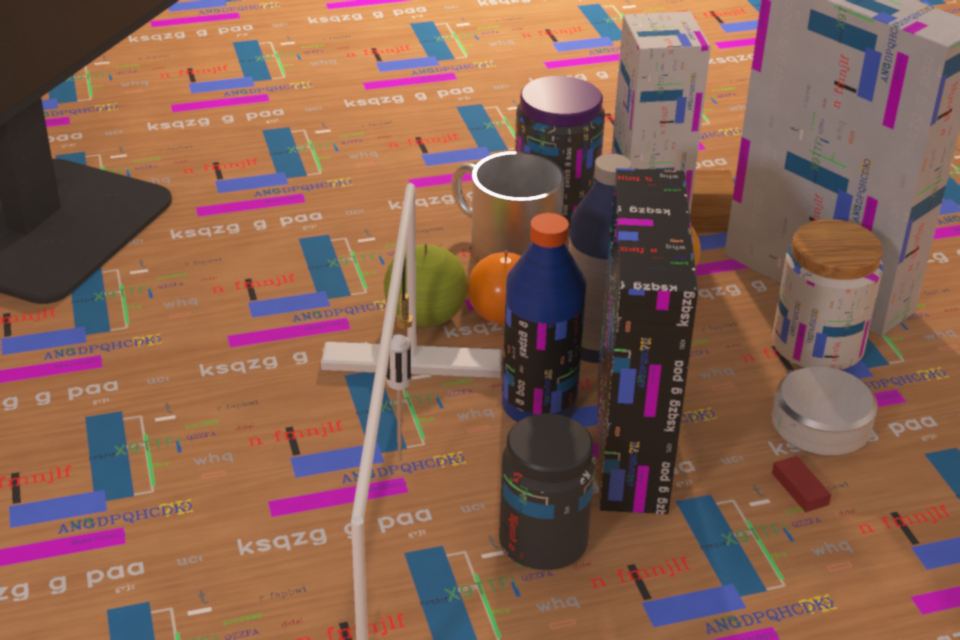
Pixel x=371, y=595 sits 1.11 m from the camera.
Between the bottle located at x=543, y=325 and the cube located at x=711, y=201, the one that comes first in depth is the bottle.
The mug located at x=508, y=214 lies at roughly 1.41 m from the camera.
The distance between the lens and the bolt located at x=404, y=316 is 1.22 m.
Of pixel x=608, y=130 and pixel x=428, y=269, the one sitting further away is pixel x=608, y=130.
The photo places pixel x=415, y=160 at a depth of 1.62 m.
Pixel x=782, y=471 lies at roughly 1.21 m from the camera.
